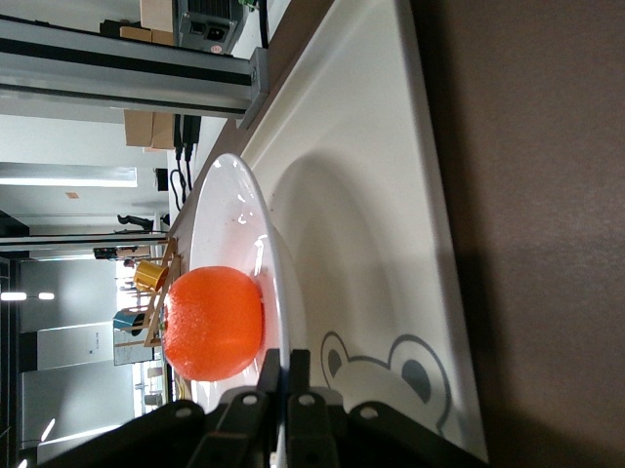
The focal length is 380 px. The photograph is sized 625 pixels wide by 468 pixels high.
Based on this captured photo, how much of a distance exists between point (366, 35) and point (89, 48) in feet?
0.721

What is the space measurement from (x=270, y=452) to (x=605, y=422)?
0.310 feet

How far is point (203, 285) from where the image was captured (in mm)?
221

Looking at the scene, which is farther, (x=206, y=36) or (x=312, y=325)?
(x=206, y=36)

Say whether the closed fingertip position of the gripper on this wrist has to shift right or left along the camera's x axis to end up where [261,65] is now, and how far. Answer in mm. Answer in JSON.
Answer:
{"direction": "left", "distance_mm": 33}

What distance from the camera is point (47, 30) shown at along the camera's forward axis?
0.265m

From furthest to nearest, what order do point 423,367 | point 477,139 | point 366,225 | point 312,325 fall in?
point 312,325 > point 366,225 > point 423,367 > point 477,139

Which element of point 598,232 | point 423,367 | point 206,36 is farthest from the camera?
point 206,36

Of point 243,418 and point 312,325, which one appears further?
point 312,325

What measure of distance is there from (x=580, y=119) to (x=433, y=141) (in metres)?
0.047

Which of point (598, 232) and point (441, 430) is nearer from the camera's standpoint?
point (598, 232)

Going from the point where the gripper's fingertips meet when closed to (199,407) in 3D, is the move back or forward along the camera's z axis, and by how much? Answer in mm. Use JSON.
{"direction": "back", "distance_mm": 49}

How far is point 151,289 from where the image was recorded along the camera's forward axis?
3.367 ft

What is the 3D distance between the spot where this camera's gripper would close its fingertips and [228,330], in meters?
0.064

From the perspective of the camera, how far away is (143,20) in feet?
2.278

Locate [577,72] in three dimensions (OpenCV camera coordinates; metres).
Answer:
(0.065, -0.040, 0.093)

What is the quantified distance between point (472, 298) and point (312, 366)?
0.139 metres

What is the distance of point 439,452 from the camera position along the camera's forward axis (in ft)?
0.307

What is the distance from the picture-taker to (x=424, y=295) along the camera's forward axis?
14.3cm

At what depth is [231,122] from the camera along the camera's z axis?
43.8cm

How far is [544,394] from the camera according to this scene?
0.103 m

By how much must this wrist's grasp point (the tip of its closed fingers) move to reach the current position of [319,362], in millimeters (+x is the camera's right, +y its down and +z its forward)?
(14, 17, 63)

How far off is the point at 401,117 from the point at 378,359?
0.348ft

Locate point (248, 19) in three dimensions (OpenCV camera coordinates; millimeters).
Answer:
(-69, -226, 391)

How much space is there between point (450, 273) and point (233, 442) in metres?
0.081

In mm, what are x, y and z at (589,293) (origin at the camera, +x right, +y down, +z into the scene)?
(67, 14, 92)

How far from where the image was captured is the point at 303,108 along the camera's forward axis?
0.784ft
